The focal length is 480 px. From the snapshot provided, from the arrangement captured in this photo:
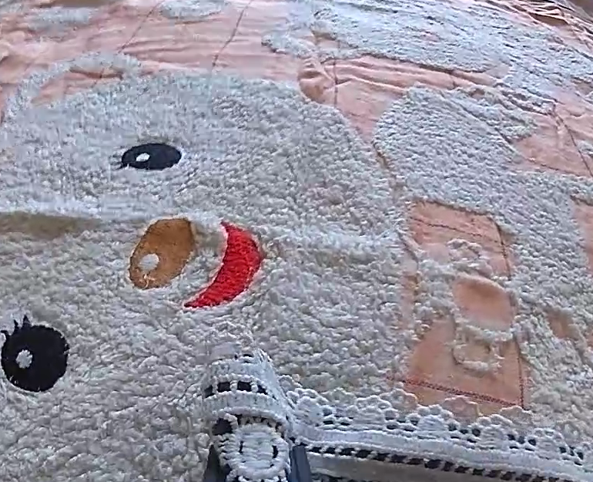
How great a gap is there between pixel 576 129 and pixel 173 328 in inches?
11.52

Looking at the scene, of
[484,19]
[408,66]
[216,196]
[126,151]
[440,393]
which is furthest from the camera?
[484,19]

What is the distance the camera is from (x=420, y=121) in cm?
25.8

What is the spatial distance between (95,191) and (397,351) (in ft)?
0.488

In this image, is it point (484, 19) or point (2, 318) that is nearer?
point (2, 318)

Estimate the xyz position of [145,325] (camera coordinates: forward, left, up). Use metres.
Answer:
(0.154, 0.052, -0.028)

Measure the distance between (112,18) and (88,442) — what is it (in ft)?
1.244

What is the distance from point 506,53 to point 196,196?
31.4 cm

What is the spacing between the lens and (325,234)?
18.8 centimetres

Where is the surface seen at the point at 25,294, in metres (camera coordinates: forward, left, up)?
(0.162, 0.105, -0.017)

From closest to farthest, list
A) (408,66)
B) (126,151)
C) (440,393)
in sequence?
1. (440,393)
2. (126,151)
3. (408,66)

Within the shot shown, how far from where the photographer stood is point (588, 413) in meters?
0.143

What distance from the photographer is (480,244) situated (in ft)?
0.636

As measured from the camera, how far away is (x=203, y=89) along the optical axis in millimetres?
270

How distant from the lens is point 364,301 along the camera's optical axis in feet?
0.542

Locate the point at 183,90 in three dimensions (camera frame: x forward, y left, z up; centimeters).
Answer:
(26.9, 6.5, 9.2)

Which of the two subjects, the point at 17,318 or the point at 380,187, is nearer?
the point at 17,318

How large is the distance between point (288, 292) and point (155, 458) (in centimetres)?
7.2

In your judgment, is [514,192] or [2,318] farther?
[514,192]

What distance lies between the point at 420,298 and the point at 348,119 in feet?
0.396

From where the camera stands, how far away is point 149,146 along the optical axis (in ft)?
0.753

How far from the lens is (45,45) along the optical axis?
342 millimetres

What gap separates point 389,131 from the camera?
24.6 centimetres
